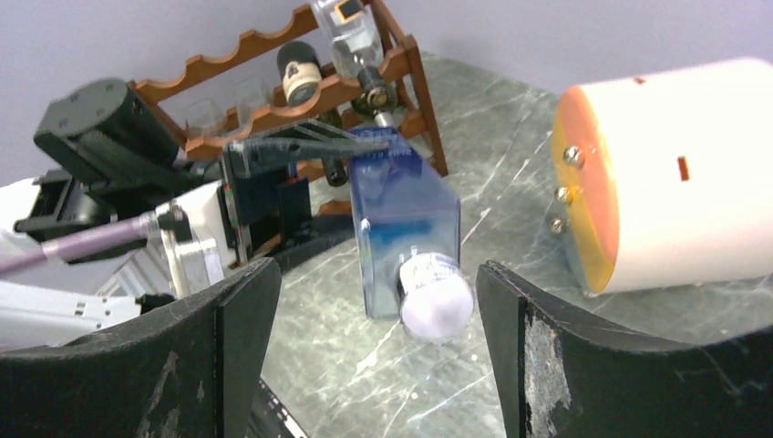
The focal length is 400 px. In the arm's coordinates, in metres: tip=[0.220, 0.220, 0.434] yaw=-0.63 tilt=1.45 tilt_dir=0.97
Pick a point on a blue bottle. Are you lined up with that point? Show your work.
Blue bottle: at (407, 207)
Spot straight below the gripper: (399, 298)
Offset right in the picture ≈ 0.003 m
Offset up in the picture ≈ 0.052 m
Picture right, in the arm's axes = (cos(yaw), sin(yaw)) = (cos(-0.63), sin(-0.63)) = (0.808, -0.589)
Picture up, in the arm's axes = (-sin(yaw), cos(yaw)) = (0.589, 0.808)
Move = offset right × picture right + offset up × picture up = 0.003 × (0.808, -0.589) + 0.052 × (0.589, 0.808) = (0.033, 0.040) m
New position = tip + move = (0.220, 0.220) + (0.033, 0.040) = (0.253, 0.260) m
Length of the move = √(0.033² + 0.040²) = 0.052 m
Lined up (within 0.02 m)? 0.052 ≥ 0.02, so no
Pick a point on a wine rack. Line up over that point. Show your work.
Wine rack: at (339, 90)
Spot straight below the gripper: (399, 298)
Offset right in the picture ≈ -0.113 m
Offset up in the picture ≈ 0.345 m
Picture right, in the arm's axes = (cos(yaw), sin(yaw)) = (cos(-0.63), sin(-0.63)) = (0.808, -0.589)
Picture up, in the arm's axes = (-sin(yaw), cos(yaw)) = (0.589, 0.808)
Move = offset right × picture right + offset up × picture up = -0.113 × (0.808, -0.589) + 0.345 × (0.589, 0.808) = (0.112, 0.345) m
New position = tip + move = (0.220, 0.220) + (0.112, 0.345) = (0.332, 0.565) m
Length of the move = √(0.112² + 0.345²) = 0.363 m
Lined up before the move (within 0.02 m)? 0.363 ≥ 0.02, so no
